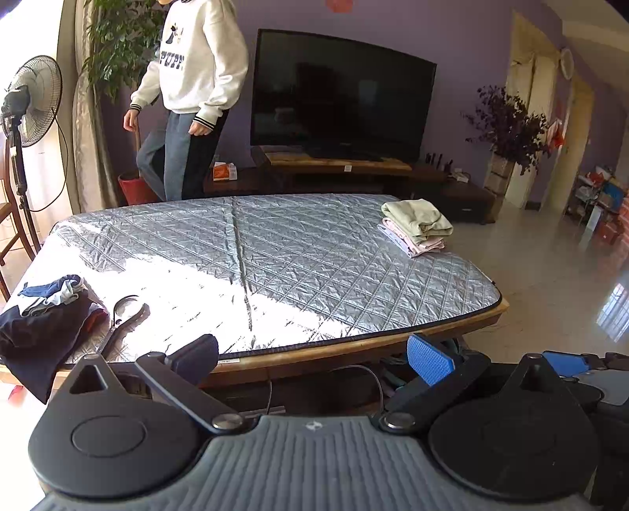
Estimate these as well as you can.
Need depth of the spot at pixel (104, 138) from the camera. 111.0 cm
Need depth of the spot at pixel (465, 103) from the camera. 176.1 cm
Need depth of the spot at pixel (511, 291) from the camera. 136.6 cm
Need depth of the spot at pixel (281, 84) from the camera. 125.9 cm
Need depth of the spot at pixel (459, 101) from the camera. 174.8 cm
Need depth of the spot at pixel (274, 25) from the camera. 124.0 cm
